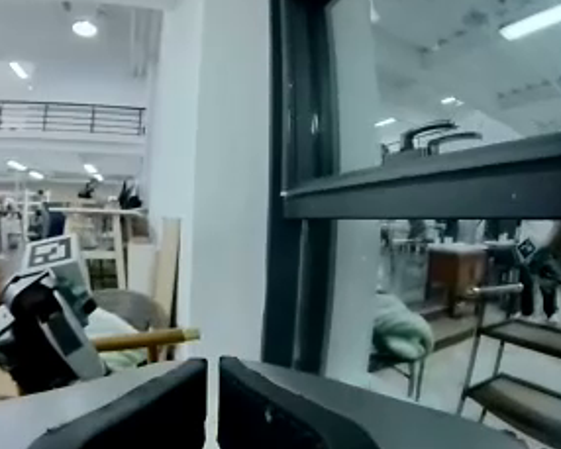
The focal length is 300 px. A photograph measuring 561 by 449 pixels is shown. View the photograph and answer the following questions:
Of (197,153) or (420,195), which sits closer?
(420,195)

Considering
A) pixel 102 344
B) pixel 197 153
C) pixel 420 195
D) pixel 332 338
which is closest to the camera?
pixel 102 344

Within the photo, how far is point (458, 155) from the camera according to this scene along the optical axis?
0.46 meters

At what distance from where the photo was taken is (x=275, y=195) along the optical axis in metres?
0.95

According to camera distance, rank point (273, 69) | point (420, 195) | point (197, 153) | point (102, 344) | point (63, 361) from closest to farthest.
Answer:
point (63, 361), point (102, 344), point (420, 195), point (197, 153), point (273, 69)

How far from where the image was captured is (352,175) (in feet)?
2.25

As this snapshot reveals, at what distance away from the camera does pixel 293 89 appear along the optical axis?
93.2cm

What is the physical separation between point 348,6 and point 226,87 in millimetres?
545

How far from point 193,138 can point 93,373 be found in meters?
0.80

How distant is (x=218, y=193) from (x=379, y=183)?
475 mm

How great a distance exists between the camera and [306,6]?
957 mm

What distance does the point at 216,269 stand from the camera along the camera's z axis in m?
0.89

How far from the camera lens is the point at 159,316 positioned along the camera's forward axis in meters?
1.06

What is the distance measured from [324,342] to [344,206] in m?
0.59

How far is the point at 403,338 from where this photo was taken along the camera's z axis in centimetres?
135.0

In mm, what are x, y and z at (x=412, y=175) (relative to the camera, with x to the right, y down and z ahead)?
(238, -85, 529)

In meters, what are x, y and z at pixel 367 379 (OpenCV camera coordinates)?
(0.377, 0.629, 1.170)

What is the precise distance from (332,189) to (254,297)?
0.43 m

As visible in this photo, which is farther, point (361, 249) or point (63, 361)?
point (361, 249)

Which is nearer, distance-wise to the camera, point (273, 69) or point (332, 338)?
point (273, 69)

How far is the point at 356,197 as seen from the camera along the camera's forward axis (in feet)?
2.20

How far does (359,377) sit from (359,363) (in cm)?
5.7

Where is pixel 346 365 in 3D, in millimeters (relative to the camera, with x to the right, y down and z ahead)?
(272, 549, 1133)
